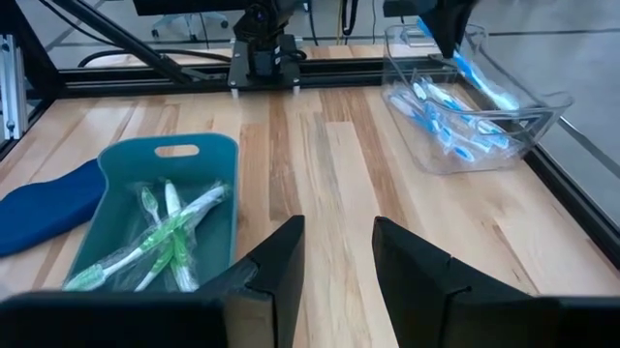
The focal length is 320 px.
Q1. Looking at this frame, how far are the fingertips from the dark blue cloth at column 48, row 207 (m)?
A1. 0.397 m.

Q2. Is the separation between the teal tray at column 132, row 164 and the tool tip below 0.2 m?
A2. No.

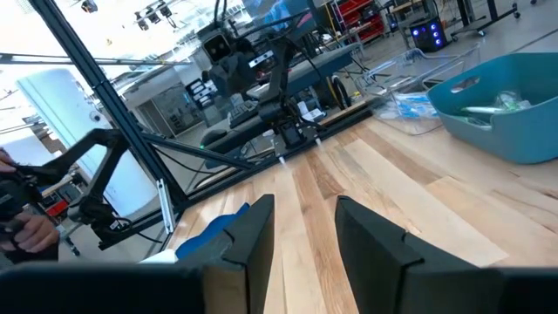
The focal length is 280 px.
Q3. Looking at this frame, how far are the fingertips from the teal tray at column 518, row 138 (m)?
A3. 0.335 m.

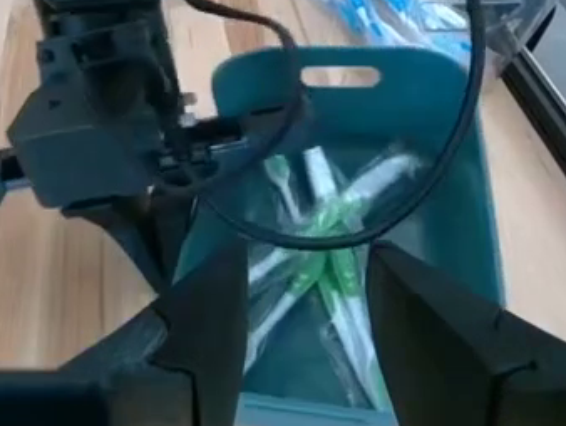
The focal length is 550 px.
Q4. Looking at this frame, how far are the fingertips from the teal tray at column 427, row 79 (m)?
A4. 0.262 m.

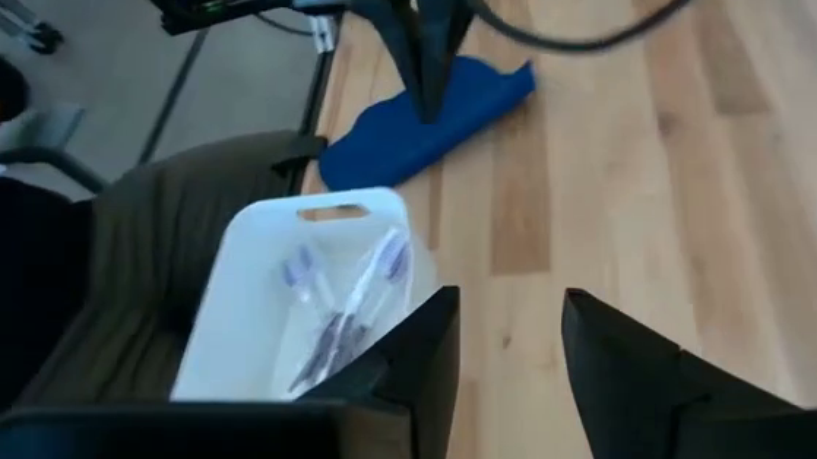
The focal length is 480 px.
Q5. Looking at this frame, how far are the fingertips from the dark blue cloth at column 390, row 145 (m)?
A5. 0.343 m.

